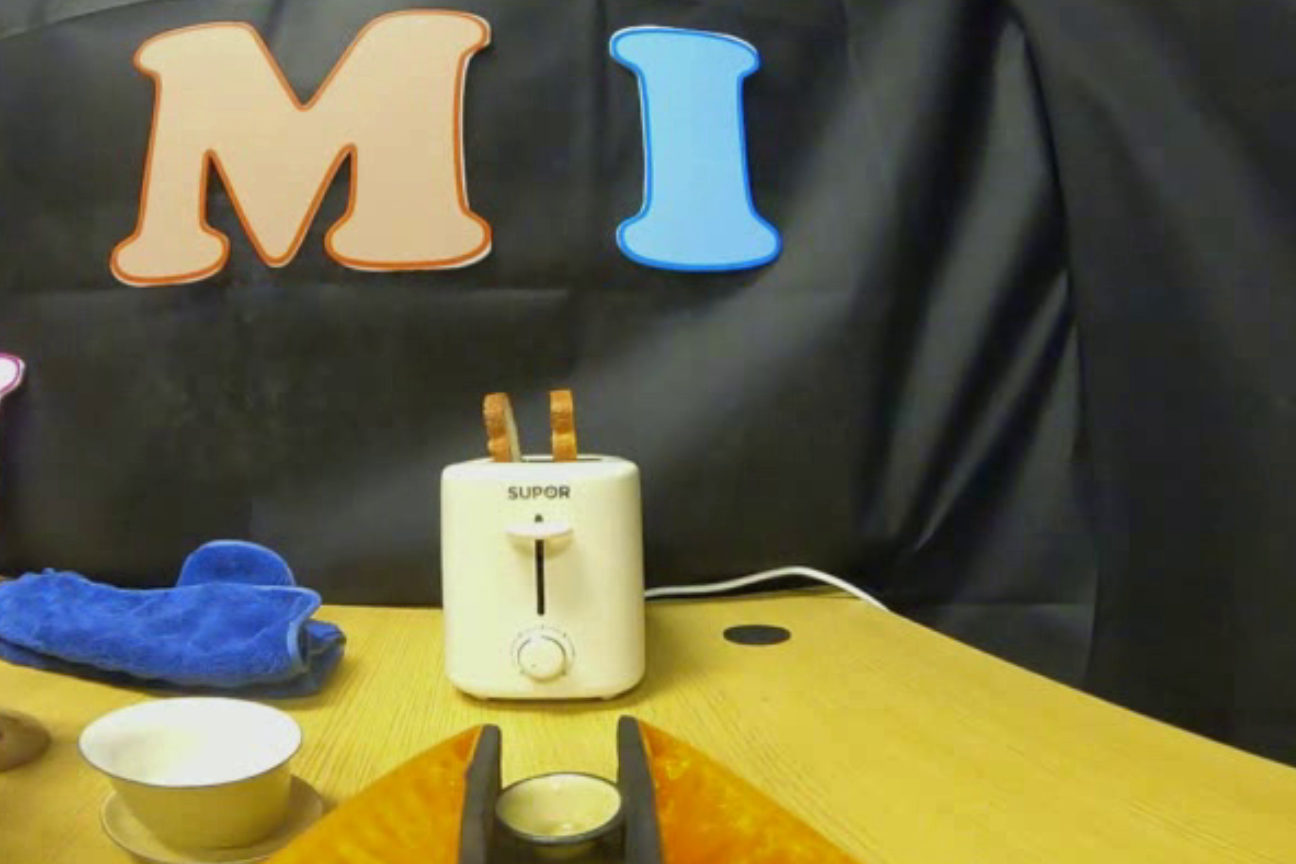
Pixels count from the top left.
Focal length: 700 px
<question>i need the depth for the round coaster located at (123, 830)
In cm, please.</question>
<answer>Roughly 20.0 cm from the viewpoint.</answer>
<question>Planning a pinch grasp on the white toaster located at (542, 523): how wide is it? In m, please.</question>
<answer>Approximately 0.123 m.</answer>
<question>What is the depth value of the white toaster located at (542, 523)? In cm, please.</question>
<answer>That's 41.3 cm.</answer>
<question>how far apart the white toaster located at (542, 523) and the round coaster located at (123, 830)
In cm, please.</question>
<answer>roughly 29.6 cm</answer>
